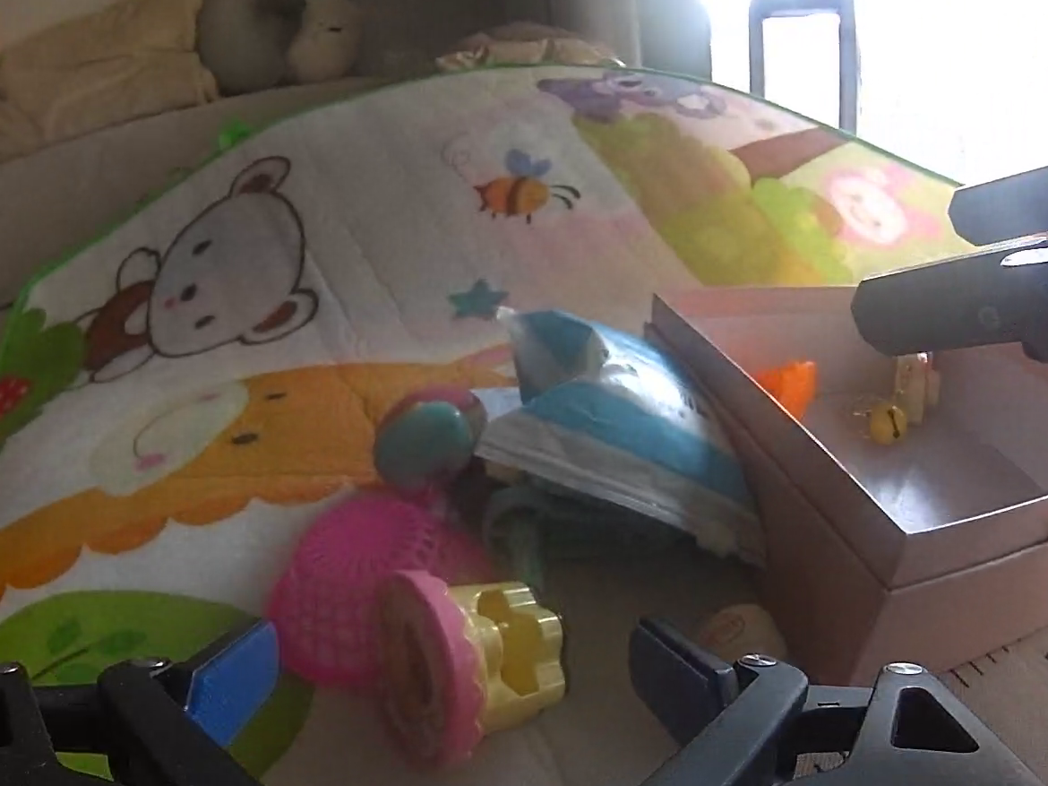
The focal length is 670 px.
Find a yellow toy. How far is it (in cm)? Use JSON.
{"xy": [470, 657], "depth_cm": 15.2}
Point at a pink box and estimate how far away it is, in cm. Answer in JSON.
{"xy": [938, 548], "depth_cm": 14.2}
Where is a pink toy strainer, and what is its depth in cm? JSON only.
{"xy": [325, 597], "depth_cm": 20.5}
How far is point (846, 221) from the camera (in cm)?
44.4
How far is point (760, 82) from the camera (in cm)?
262.5
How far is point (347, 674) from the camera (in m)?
0.202
